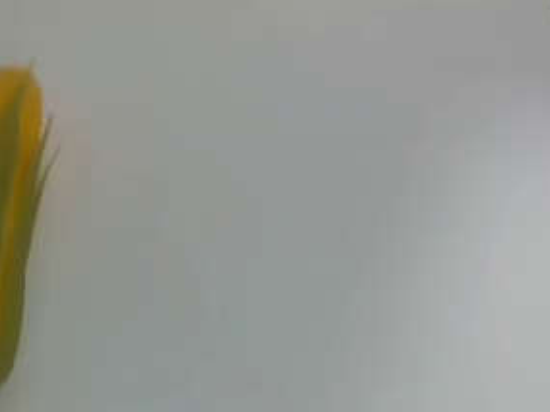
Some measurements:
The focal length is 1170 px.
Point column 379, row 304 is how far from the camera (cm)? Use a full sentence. Point column 379, row 304 lies at roughly 52.2 cm from the camera.
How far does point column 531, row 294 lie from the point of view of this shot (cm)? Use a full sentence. The camera is separated from point column 531, row 294 by 53.7 cm.
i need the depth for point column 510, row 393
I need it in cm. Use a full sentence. The estimated depth of point column 510, row 393 from the camera is 49.6 cm.
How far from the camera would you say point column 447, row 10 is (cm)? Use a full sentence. The range from the camera to point column 447, row 10 is 67.4 cm.
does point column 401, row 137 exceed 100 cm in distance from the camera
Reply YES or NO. NO
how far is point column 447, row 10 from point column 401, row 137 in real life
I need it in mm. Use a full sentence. A string stretched from point column 401, row 137 to point column 447, row 10 would measure 111 mm.
